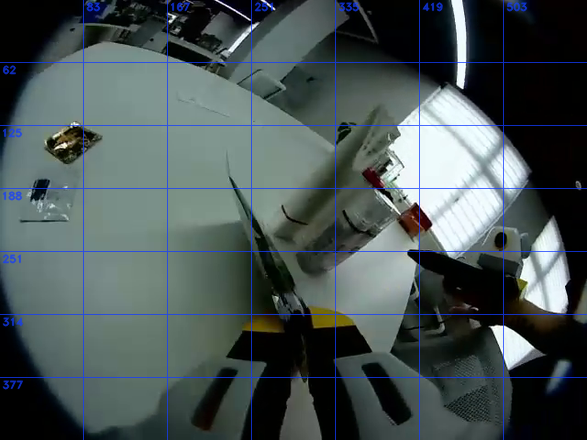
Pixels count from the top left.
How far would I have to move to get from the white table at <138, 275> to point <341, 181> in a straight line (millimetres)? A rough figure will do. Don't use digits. Two hundred four millimetres.
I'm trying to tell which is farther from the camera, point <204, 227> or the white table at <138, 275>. Point <204, 227>.
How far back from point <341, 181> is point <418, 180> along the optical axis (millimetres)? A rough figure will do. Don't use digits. One thousand eight hundred forty-five millimetres.
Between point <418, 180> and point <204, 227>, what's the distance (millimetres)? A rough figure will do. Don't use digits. Two thousand five hundred ten millimetres.
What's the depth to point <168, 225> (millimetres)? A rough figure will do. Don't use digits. One hundred forty-one millimetres.
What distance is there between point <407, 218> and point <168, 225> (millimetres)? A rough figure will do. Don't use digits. One thousand four hundred nineteen millimetres.
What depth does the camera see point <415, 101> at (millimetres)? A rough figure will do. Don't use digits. One thousand nine hundred thirty-six millimetres.
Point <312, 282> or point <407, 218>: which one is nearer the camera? Point <312, 282>.
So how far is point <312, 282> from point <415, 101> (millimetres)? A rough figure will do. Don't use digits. Two thousand eight hundred ninety-four millimetres.
